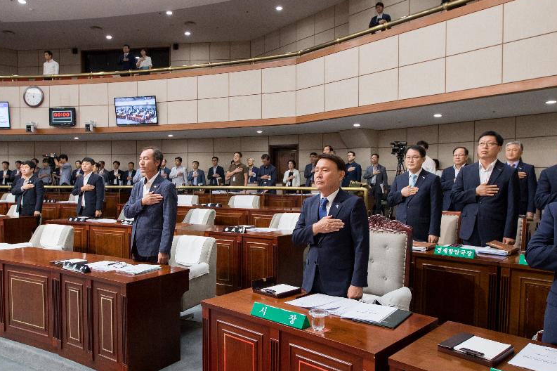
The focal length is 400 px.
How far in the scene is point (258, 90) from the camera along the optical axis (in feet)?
30.0

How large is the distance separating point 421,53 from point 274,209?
346 centimetres

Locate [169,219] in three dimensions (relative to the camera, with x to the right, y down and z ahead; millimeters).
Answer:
(-937, 297, 3393)

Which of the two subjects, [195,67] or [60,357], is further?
[195,67]

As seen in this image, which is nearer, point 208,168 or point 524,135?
point 524,135

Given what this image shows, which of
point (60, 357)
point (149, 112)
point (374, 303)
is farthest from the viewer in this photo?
point (149, 112)

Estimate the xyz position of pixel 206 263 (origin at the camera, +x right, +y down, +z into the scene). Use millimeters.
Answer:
(-678, 736, 3712)

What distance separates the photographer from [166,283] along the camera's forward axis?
2878 millimetres

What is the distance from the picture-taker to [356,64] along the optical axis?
7.49m

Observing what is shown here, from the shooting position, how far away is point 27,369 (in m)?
3.09

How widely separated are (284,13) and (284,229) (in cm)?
809

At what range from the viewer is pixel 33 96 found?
1056 centimetres

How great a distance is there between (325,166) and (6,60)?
614 inches

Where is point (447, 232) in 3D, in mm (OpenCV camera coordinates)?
(1629, 466, 3872)

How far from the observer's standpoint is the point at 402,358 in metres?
1.44

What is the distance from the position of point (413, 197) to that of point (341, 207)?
1.74m

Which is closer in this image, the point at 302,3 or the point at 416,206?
the point at 416,206

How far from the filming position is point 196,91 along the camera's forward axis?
976cm

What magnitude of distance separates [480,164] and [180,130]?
7.95m

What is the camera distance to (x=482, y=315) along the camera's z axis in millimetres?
2882

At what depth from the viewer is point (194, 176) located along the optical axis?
10.6 meters

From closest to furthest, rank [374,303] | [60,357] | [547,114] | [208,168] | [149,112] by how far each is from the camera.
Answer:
[374,303] → [60,357] → [547,114] → [149,112] → [208,168]

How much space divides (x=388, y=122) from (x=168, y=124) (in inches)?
208
